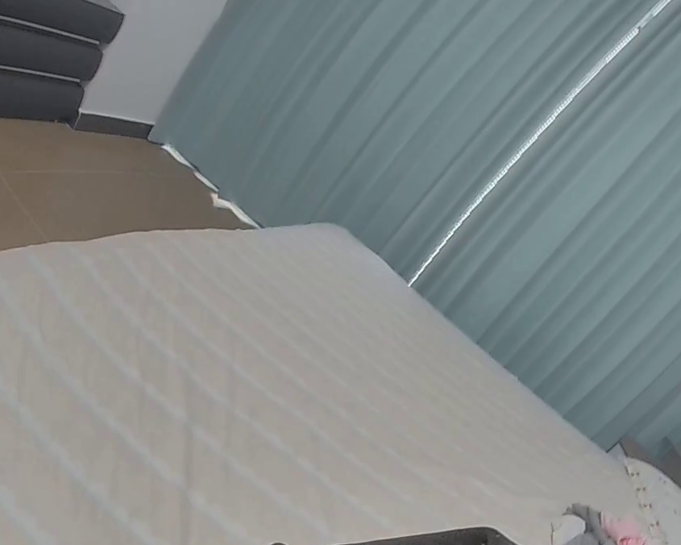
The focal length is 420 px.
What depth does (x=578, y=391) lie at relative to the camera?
5.426 feet

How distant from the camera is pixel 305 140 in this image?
6.623ft

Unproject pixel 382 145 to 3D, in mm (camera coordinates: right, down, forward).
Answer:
(165, -564, 1874)

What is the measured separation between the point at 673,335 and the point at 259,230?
1743 mm

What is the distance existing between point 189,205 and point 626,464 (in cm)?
224.7

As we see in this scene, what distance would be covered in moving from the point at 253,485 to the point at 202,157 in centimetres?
205.7

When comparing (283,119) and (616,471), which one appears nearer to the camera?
(616,471)

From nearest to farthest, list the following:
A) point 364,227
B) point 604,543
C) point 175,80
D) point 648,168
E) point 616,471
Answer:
1. point 604,543
2. point 616,471
3. point 648,168
4. point 364,227
5. point 175,80

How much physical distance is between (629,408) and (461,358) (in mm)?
1058

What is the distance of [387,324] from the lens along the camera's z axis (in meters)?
1.155

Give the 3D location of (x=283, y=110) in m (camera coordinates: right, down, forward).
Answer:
(-0.297, -0.766, 2.047)

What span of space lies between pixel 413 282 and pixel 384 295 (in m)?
0.587

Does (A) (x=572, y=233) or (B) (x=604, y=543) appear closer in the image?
(B) (x=604, y=543)

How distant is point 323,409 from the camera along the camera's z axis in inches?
27.34

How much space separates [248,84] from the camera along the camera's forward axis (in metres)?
2.105

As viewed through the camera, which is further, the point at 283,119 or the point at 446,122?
the point at 283,119

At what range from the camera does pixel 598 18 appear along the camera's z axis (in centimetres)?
143.9

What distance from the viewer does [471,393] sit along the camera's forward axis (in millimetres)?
1092

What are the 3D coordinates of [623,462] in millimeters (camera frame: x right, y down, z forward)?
(1135, 783, 1328)

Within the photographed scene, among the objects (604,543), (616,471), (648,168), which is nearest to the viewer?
(604,543)

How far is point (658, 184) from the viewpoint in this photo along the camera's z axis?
4.648ft

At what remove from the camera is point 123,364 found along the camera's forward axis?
21.48 inches

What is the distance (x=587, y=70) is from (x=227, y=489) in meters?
1.886
